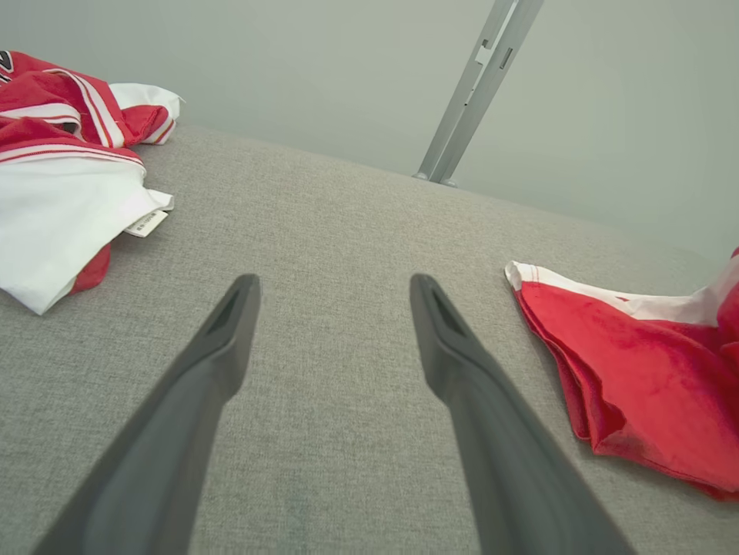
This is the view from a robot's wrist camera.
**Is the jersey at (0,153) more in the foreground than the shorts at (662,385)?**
Yes.

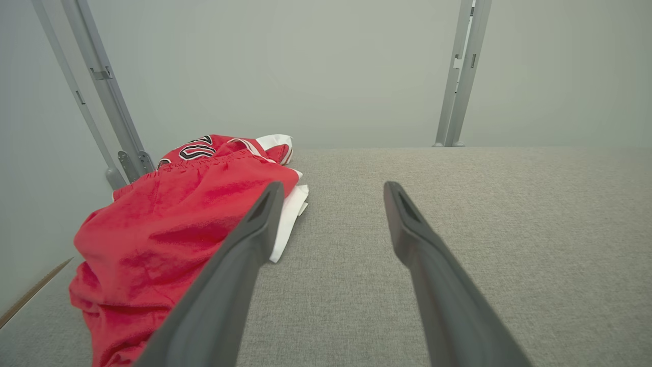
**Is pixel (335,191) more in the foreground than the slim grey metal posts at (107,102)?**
Yes.

